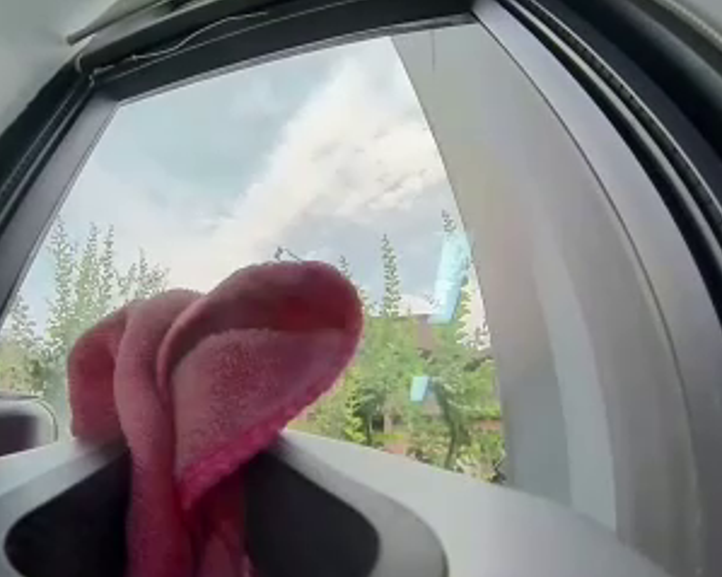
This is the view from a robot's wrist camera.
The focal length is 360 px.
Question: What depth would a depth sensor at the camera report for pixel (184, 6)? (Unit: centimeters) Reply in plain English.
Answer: Pixel (184, 6) lies at roughly 43.3 cm from the camera.

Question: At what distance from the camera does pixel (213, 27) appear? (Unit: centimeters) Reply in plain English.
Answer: The distance from the camera to pixel (213, 27) comes out to 43.0 cm.

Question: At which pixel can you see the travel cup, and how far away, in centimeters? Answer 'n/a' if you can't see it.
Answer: n/a

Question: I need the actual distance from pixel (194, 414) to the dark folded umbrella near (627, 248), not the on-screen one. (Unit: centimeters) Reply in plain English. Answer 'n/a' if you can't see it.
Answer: n/a

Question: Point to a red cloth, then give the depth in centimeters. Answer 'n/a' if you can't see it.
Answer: (196, 464), 5.9 cm

